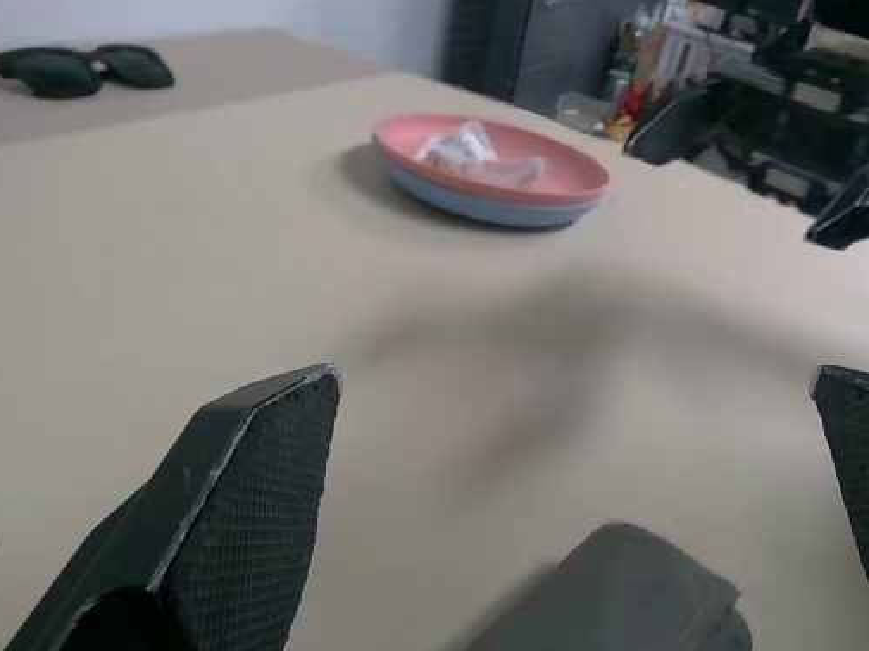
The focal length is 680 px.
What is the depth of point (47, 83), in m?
0.533
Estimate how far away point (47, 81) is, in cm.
53.2
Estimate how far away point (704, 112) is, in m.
0.284
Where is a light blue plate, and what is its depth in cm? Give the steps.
Location: (499, 209)
Edges: (392, 178), (577, 218)
Span in pixels = sqrt((577 - 392)**2 + (218 - 178)**2) = 189 px
Physical span ~ 13.8 cm
Depth = focal length * physical span / span in pixels = 680 * 13.8 / 189 = 49.7 cm
